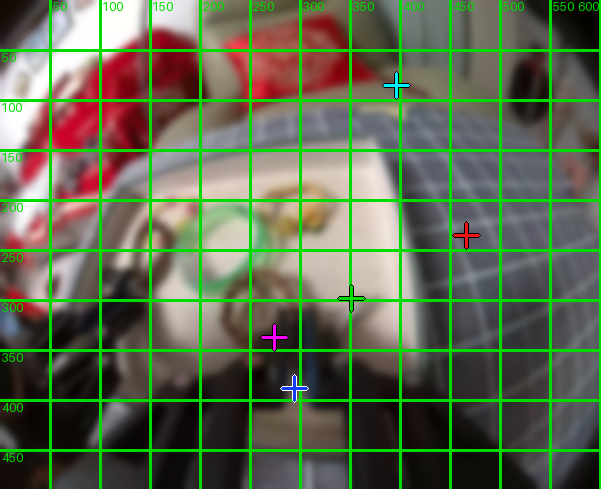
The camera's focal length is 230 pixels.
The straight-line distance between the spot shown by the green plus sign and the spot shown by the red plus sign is 104 mm.
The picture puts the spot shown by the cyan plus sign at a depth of 437 mm.
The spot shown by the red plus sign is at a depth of 139 mm.
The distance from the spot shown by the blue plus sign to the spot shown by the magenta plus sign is 46 mm.
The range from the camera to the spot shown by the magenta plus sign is 93 mm.
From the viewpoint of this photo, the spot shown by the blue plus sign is 115 mm away.
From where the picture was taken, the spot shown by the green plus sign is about 135 mm away.
